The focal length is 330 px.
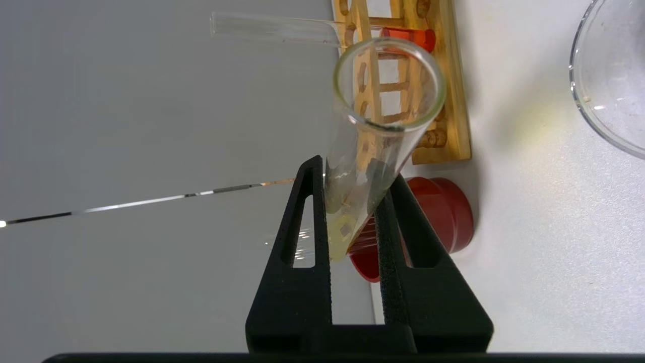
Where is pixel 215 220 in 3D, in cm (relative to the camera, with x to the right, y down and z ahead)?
(-13.1, 5.2, 40.9)

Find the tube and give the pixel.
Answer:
(375, 146)

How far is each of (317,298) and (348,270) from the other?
1.342 feet

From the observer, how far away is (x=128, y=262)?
0.38 meters

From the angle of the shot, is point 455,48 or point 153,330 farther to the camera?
point 153,330

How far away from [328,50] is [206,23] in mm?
164

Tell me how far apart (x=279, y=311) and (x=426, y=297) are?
33 millimetres

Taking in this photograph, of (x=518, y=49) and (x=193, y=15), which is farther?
(x=193, y=15)

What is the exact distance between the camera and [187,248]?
399mm

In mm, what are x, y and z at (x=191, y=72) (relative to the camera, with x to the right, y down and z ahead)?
(-158, -131, 400)

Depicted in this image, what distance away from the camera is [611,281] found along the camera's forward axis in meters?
0.18

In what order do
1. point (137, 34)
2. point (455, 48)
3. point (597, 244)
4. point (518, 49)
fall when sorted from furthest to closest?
point (137, 34)
point (455, 48)
point (518, 49)
point (597, 244)

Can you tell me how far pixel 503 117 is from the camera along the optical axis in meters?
0.23

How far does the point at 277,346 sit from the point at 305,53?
433mm

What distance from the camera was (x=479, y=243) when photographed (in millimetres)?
271

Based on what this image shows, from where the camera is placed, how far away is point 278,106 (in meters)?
0.43

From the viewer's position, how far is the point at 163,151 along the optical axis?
0.39 meters

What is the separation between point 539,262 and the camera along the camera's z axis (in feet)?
0.73
